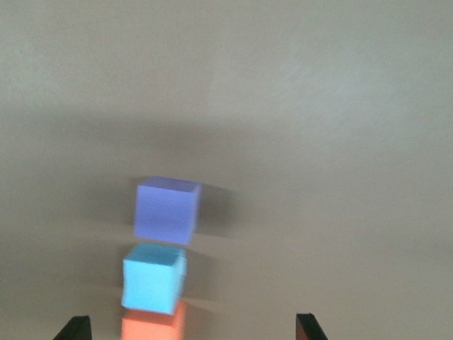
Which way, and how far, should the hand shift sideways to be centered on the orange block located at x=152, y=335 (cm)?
6.4 left
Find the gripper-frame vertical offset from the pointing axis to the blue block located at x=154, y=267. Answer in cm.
4.8 down
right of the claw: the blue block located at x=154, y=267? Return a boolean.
false
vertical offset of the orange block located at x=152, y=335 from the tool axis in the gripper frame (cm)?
13.6 down
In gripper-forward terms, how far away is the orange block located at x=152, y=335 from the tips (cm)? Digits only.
23.2
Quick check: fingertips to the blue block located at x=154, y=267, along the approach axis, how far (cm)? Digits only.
22.2
